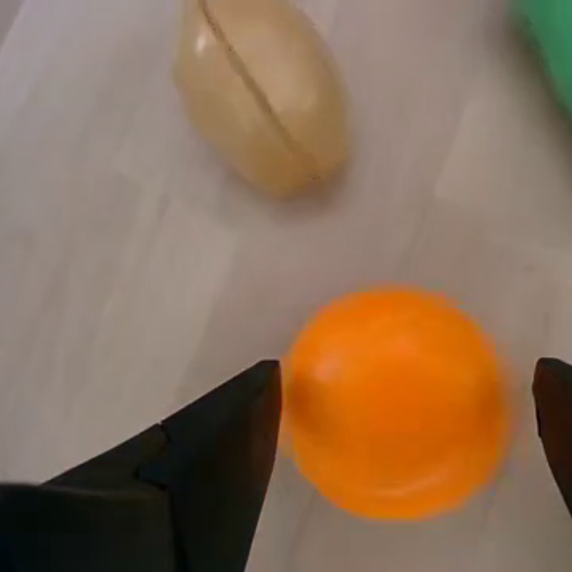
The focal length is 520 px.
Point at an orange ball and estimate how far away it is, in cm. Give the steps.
Position in the image: (394, 388)
Edge pixels: (396, 289), (396, 518)
Size in pixels = 518 − 289 = 229 px
Actual size ≈ 4.6 cm
Depth = focal length × actual size ÷ size in pixels = 520 × 4.6 ÷ 229 = 10.4 cm
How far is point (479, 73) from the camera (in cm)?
14.2
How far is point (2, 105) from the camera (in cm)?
13.4
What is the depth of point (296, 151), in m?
0.12
